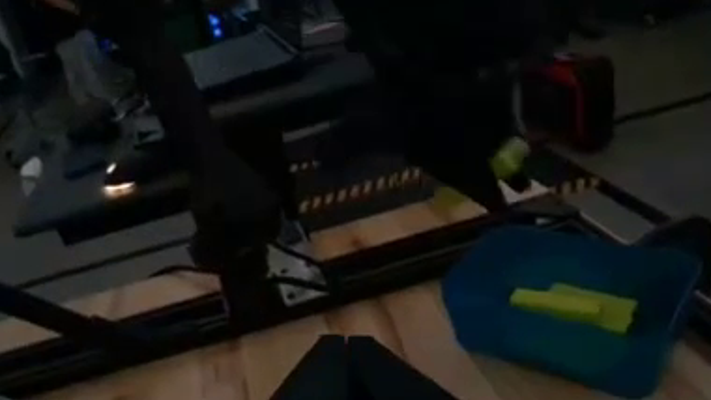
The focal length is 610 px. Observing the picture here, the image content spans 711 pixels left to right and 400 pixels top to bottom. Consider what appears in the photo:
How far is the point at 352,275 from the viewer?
0.69m

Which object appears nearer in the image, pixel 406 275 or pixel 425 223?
pixel 406 275

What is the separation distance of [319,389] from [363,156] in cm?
28.6

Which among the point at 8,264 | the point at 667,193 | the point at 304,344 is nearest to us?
the point at 304,344

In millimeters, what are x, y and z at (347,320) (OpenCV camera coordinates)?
(-10, 128, 640)

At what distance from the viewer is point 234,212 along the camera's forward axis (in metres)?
0.59

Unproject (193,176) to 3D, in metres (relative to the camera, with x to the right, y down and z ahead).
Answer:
(-0.160, -0.023, 0.591)

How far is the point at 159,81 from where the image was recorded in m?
0.57

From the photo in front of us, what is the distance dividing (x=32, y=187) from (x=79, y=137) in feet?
0.64

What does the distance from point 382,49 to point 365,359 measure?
0.30 m

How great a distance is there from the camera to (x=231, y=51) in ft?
3.64

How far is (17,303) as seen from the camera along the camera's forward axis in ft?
1.86

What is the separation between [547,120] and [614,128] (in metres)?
0.34

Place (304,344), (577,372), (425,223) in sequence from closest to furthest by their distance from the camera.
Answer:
(577,372) < (304,344) < (425,223)

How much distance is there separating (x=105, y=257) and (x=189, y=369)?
235.3 centimetres

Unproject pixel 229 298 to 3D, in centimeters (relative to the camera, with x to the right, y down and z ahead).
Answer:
(-13.7, 10.6, 64.3)

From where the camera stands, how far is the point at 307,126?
36.65 inches

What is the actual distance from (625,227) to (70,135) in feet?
6.34

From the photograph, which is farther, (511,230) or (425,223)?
(425,223)

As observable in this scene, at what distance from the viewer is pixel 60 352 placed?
638 millimetres

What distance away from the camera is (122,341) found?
2.020ft

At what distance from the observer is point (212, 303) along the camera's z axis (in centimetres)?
68.2

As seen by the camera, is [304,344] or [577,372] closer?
[577,372]
